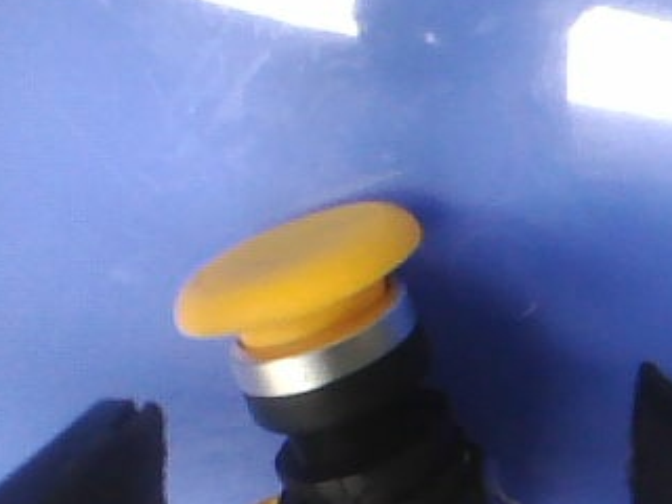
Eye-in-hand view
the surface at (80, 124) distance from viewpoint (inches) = 6.9
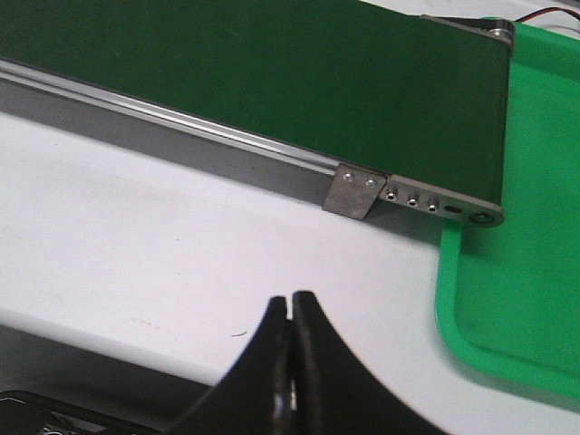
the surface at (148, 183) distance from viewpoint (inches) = 13.7
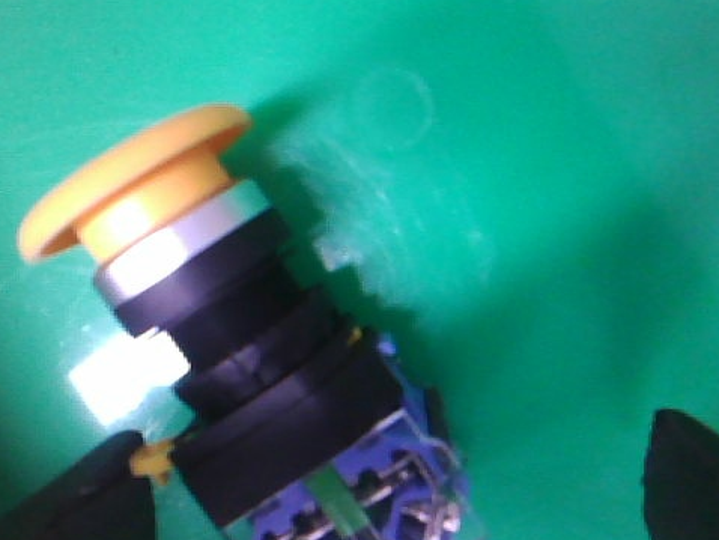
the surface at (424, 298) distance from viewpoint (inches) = 5.5
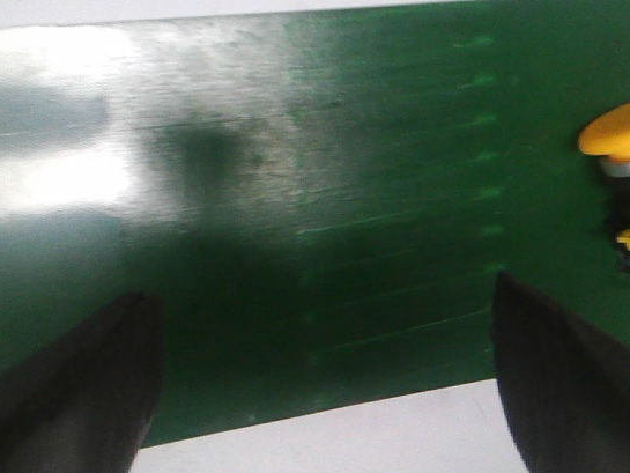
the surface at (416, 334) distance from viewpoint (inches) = 9.0
